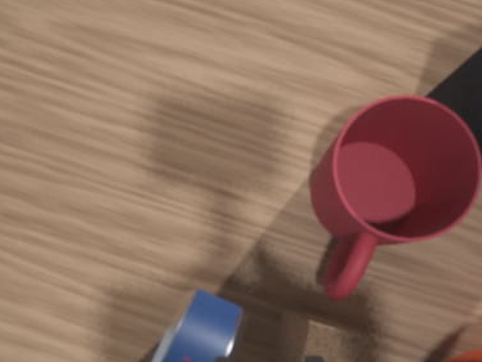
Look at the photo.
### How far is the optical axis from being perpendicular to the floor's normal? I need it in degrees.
79

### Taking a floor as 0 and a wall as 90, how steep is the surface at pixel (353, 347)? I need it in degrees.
0

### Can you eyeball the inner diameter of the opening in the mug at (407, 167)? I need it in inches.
2.7

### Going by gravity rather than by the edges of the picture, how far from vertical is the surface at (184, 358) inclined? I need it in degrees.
73

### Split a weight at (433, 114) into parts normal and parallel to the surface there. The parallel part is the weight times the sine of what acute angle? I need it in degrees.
90

